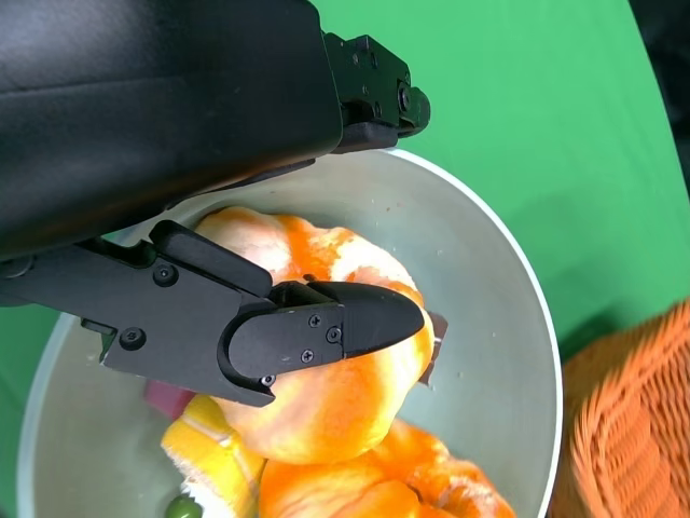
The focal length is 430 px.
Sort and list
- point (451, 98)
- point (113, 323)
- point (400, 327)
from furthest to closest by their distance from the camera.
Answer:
point (451, 98)
point (400, 327)
point (113, 323)

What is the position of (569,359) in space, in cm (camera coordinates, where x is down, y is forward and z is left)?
(7.6, 31.7, -16.5)

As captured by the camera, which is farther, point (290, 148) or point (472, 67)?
point (472, 67)

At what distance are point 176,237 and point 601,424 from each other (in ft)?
0.73

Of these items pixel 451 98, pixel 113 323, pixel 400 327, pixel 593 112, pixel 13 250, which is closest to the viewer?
pixel 13 250

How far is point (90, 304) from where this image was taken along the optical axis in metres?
0.09

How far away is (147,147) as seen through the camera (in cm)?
6.8

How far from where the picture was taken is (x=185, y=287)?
9.7cm

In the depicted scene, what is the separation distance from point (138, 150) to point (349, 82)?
0.08 meters

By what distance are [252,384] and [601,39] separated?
1.406ft

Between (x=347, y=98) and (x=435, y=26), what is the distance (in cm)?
22.9

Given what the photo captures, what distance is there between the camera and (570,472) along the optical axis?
210mm

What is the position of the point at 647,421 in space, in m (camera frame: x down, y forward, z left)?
(0.130, 0.335, -0.238)

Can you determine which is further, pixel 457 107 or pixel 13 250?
pixel 457 107

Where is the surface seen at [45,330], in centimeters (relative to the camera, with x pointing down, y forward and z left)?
(3.3, 19.2, 14.1)

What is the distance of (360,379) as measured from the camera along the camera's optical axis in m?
0.15

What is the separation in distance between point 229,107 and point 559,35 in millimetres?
375

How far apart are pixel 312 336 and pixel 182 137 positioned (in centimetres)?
6.4

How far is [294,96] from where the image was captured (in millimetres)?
90

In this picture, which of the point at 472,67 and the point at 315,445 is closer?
the point at 315,445

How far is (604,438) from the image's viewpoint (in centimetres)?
21.1

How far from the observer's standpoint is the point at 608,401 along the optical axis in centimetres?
21.8

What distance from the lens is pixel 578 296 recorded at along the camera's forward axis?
1.119 ft
